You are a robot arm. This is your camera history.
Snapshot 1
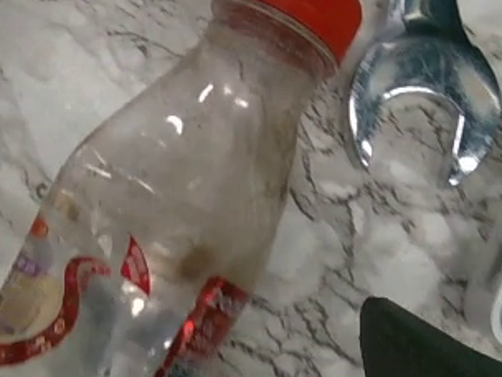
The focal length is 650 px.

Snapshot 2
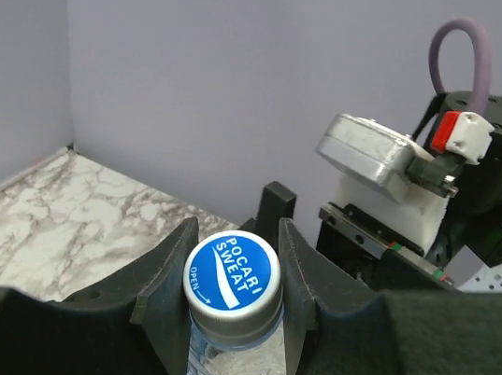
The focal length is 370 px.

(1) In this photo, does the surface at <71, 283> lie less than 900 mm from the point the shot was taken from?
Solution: Yes.
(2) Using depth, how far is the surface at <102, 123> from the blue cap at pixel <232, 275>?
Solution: ~858 mm.
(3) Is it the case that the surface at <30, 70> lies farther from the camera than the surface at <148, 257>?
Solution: Yes.
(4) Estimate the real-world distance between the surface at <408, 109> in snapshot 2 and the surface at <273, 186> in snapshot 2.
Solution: ~484 mm.
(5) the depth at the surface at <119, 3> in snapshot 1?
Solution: ~206 mm.
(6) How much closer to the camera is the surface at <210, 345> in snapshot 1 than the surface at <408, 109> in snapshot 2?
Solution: 458 mm.
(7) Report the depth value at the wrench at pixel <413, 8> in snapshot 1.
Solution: ~206 mm.
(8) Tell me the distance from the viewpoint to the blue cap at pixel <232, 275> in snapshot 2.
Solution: ~111 mm.
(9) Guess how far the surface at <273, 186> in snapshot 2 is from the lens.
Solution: ~230 mm.
